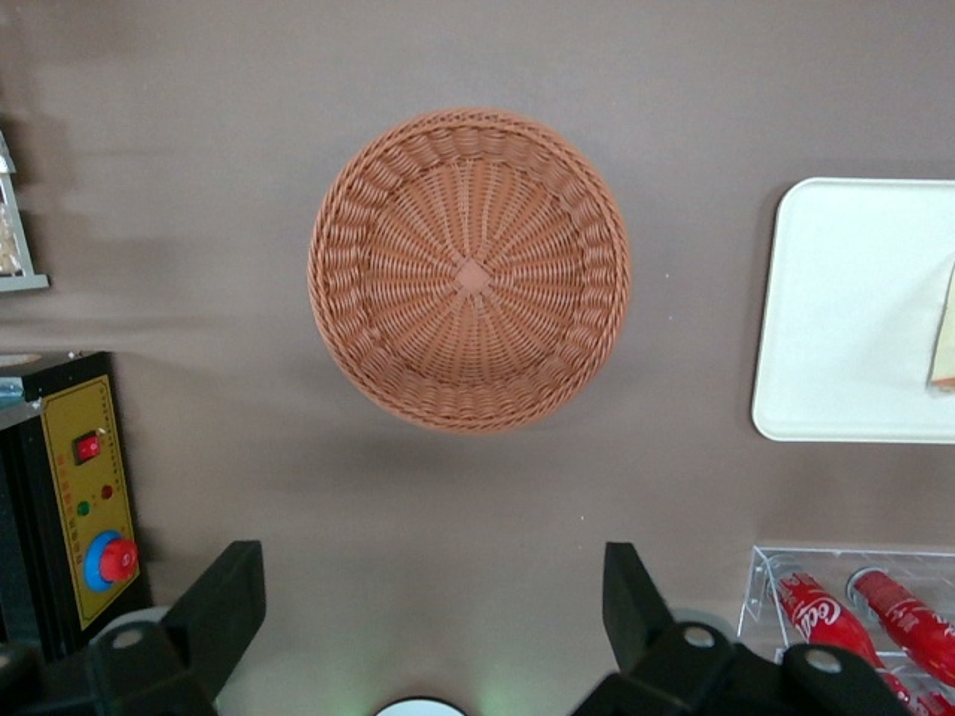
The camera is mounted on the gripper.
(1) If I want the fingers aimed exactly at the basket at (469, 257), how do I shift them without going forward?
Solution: Right by 0.1 inches, up by 3.5 inches
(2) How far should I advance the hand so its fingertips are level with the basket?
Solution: 16.8 inches
